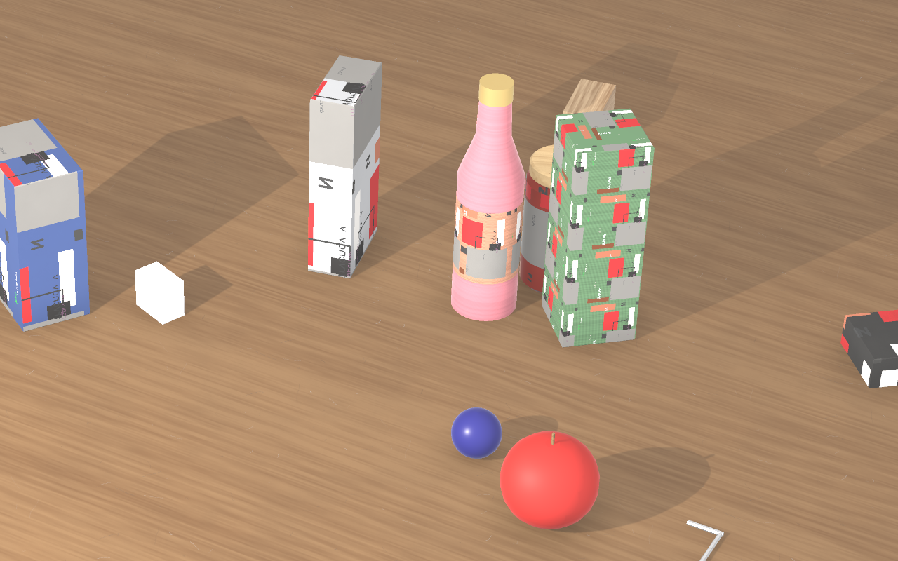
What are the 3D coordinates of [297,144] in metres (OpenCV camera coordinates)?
(-0.152, -0.137, 2.483)

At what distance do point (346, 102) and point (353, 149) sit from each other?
4.5 centimetres

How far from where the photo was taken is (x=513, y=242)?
2.201m

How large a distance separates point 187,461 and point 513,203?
0.373 metres

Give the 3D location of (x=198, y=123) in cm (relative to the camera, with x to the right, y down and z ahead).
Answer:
(-25.5, -16.0, 251.1)

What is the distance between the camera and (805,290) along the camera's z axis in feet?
7.545

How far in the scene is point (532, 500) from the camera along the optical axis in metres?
1.952

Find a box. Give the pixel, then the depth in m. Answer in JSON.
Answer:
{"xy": [41, 228], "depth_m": 2.144}

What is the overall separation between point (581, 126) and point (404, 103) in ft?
1.512

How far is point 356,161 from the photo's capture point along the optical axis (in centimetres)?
222.7

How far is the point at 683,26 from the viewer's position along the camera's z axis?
8.964 ft

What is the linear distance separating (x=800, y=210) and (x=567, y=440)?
1.795 feet

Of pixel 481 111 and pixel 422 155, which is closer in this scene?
pixel 481 111

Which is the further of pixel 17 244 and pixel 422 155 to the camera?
pixel 422 155

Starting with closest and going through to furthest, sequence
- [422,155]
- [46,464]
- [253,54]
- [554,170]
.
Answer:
[46,464], [554,170], [422,155], [253,54]

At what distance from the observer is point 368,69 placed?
224.0 cm

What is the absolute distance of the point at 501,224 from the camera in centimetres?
218.0

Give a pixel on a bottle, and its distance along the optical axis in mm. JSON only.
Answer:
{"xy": [489, 210], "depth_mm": 2171}

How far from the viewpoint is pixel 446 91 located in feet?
8.487
